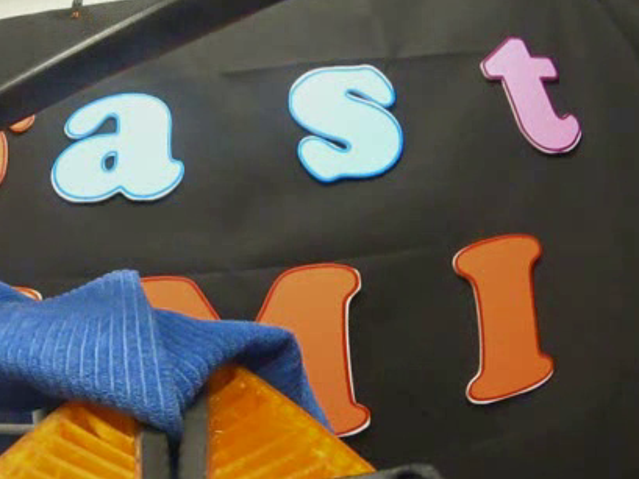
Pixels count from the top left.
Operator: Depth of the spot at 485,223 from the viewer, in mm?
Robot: 781 millimetres
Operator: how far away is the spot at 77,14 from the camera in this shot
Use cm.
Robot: 89.9 centimetres
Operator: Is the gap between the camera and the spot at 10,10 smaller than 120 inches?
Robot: Yes
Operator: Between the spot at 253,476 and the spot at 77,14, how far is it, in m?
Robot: 1.131 metres
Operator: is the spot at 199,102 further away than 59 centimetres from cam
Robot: Yes
